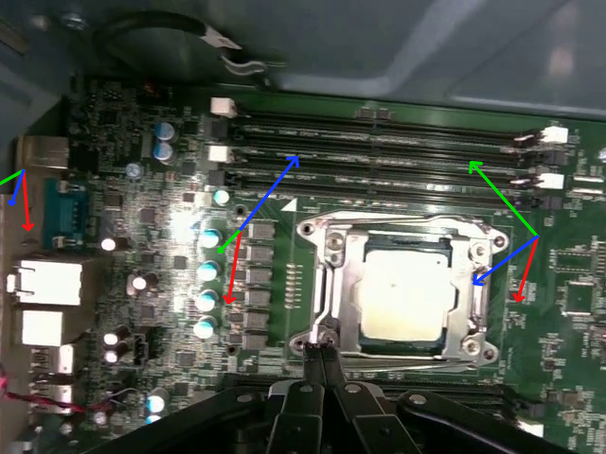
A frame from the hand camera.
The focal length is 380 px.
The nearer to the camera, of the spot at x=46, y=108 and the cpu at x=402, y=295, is the spot at x=46, y=108.
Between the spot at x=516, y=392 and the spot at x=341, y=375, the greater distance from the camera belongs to the spot at x=516, y=392.
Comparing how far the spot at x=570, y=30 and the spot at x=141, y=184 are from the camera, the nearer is the spot at x=570, y=30.
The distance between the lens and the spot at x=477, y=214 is 18 centimeters.
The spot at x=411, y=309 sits 18 centimeters from the camera.
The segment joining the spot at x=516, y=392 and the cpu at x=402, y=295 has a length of 8 centimeters.
